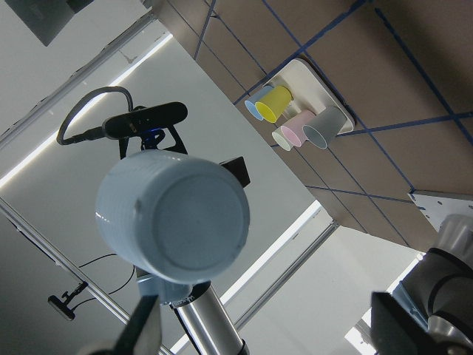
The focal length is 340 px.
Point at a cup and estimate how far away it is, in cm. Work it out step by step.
Pixel: (321, 129)
Edge pixels: (311, 142), (336, 107)
Apparent span = √((336 - 311)² + (142 - 107)²) = 43 px
Real span ≈ 10.3 cm
Distance = focal length × real span / apparent span = 340 × 10.3 / 43 = 81.4 cm
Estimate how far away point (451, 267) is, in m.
0.687
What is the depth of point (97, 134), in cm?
36.9
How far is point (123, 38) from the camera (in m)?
1.358
